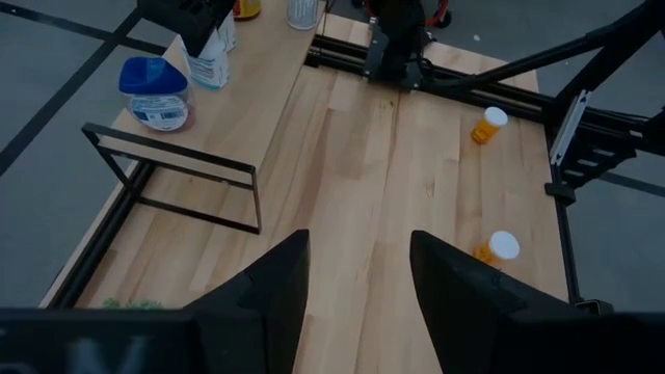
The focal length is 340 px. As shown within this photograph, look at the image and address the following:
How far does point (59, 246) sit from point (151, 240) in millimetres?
1144

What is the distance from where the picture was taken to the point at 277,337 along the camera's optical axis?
6.6 cm

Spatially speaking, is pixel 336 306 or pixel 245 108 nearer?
pixel 245 108

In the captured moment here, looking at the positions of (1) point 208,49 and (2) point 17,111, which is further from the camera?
(2) point 17,111

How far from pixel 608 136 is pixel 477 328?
913mm

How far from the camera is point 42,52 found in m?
1.754

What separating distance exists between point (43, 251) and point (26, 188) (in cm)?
31.4

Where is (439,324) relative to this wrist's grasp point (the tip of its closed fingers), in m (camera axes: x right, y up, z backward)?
(0.017, -0.015, 0.024)

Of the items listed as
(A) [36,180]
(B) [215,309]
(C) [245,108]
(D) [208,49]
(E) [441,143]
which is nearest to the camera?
(B) [215,309]

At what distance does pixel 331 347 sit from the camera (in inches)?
18.47

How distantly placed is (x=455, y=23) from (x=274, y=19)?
7.435ft

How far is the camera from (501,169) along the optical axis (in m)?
0.674

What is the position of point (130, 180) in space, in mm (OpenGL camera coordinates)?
(-318, 15, -519)

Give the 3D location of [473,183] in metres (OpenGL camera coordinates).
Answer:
(0.267, 0.013, -0.647)

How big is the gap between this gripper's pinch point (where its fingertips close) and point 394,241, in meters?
0.467

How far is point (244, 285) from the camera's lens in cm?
6.9

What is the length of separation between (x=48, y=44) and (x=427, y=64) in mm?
2090

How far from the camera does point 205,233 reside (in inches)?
20.48

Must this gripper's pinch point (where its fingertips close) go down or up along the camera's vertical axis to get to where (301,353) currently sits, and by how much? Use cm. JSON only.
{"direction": "down", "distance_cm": 20.5}

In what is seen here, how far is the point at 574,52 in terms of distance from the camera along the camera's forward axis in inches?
23.79

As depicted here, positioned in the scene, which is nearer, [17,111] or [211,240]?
[211,240]

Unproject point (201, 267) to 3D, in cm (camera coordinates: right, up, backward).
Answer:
(-19.7, -11.4, -49.3)

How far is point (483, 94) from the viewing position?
0.758m

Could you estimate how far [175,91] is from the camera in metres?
0.375

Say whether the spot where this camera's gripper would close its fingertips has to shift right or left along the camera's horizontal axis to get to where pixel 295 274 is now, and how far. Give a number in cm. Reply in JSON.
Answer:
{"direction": "left", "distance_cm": 1.9}

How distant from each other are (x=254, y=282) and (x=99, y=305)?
49.9 centimetres

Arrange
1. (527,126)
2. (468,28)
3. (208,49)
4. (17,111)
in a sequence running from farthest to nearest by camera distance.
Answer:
(468,28) > (17,111) > (527,126) > (208,49)
